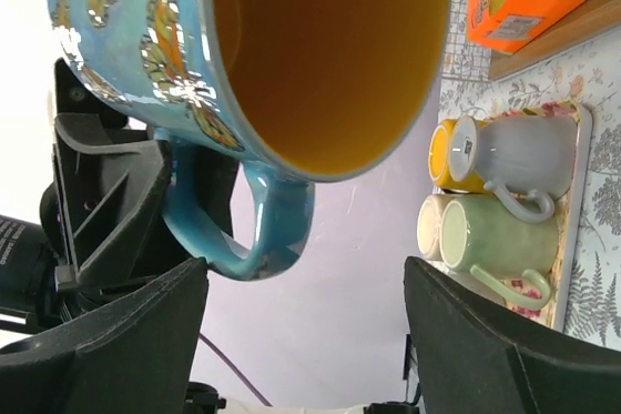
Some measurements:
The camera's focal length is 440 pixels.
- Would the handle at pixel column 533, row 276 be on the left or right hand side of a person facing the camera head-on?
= left
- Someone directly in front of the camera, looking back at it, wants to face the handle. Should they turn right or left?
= left
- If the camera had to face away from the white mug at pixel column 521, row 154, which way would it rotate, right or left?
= left
